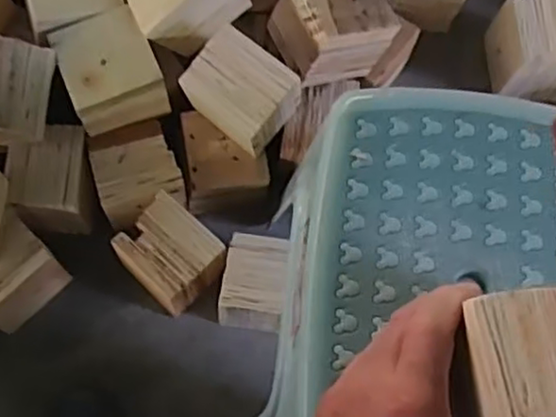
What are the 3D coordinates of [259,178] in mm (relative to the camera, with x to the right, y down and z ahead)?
(-21, -32, 754)

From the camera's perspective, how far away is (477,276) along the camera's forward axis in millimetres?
489

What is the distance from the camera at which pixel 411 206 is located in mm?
497

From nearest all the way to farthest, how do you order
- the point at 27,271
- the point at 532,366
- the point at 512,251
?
the point at 532,366 < the point at 512,251 < the point at 27,271

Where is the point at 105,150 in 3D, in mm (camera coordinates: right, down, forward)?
(-188, -63, 741)

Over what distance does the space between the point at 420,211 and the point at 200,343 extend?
1.171 feet

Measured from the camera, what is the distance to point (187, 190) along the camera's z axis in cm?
74.7

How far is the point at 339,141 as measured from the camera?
20.09 inches

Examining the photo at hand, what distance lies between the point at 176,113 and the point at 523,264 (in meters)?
0.426

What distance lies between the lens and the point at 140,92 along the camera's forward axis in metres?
0.707

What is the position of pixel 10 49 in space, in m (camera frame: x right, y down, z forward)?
(-0.264, -0.157, 0.669)

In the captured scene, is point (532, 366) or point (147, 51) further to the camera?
point (147, 51)

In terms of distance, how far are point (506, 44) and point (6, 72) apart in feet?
1.875

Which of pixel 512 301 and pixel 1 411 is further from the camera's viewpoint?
pixel 1 411

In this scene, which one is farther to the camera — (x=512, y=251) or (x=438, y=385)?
(x=512, y=251)

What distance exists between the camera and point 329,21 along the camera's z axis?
693 millimetres

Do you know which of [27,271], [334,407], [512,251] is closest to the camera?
[334,407]

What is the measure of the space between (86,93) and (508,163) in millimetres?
407

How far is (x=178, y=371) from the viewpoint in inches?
29.60

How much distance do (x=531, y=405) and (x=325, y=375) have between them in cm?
13.3

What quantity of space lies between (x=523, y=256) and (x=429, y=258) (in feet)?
0.213

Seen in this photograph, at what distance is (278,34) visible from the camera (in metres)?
0.765

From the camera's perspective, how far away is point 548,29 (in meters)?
0.816
